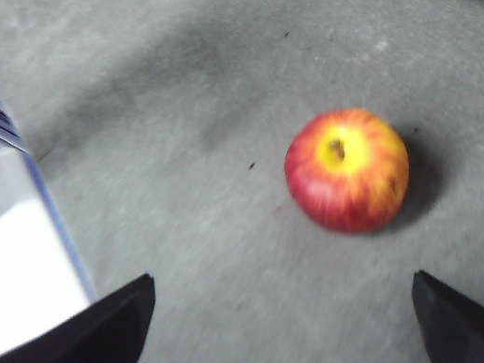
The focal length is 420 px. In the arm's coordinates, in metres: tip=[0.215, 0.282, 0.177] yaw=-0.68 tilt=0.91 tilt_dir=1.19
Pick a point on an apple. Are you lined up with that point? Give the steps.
Apple: at (345, 162)
Going straight down, the gripper lands at: (371, 347)
Gap right in the picture ≈ 0.004 m
Gap up in the picture ≈ 0.088 m
Picture right, in the arm's axes = (cos(yaw), sin(yaw)) = (cos(-0.68), sin(-0.68)) = (0.778, -0.629)
Picture up, in the arm's axes = (-sin(yaw), cos(yaw)) = (0.629, 0.778)
Move = gap right · picture right + gap up · picture up = 0.004 · (0.778, -0.629) + 0.088 · (0.629, 0.778) = (0.058, 0.066) m
Target = tip + move = (0.215, 0.282) + (0.058, 0.066) = (0.273, 0.348) m
Distance to move = √(0.058² + 0.066²) = 0.088 m
Lined up (within 0.02 m)? 0.088 ≥ 0.02, so no
